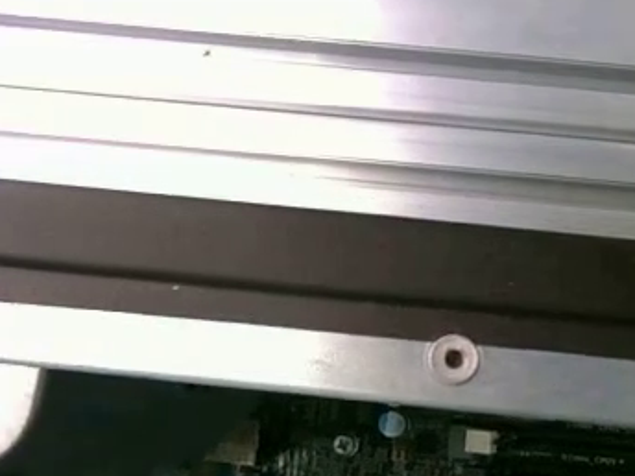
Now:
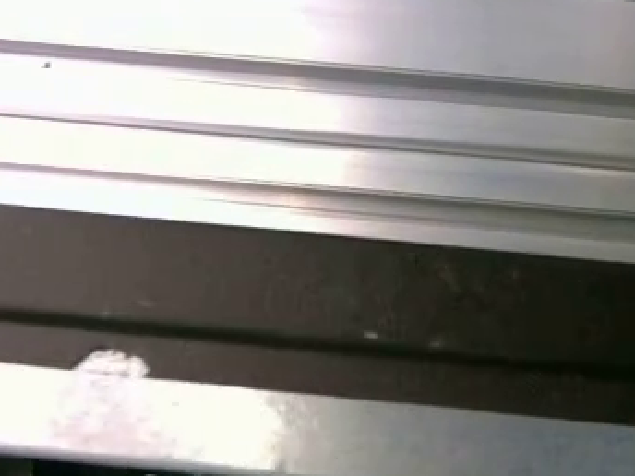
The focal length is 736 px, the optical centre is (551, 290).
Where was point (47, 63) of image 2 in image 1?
[207, 51]
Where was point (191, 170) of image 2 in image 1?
[350, 153]
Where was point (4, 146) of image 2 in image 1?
[175, 131]
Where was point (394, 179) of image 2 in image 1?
[541, 163]
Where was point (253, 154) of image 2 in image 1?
[409, 138]
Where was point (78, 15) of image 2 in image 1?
[240, 5]
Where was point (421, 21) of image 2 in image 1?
[566, 12]
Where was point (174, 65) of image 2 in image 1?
[331, 53]
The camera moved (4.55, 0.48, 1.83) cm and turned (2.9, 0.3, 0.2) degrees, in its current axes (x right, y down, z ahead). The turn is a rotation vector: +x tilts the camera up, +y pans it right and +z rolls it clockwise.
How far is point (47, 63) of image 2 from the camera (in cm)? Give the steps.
Match in image 1: (207, 51)
Lens distortion: too large to triangulate
Depth: about 23.6 cm
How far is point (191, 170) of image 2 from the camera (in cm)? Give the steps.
Match in image 1: (350, 153)
Lens distortion: small
Corrected for the turn = (350, 153) rotated by (-2.9, -0.3, -0.2) degrees = (347, 192)
Shift in x = 347 - 191 = 156 px
Pixels from centre = 347 - 551 = -204 px
Depth = (focal length * move right - pixels from centre * move ahead) / shift = (736 * 4.55 - (-204) * 1.83) / 156 = (3348.8 - (-373.32)) / 156 = 3722.12 / 156 = 23.9 cm
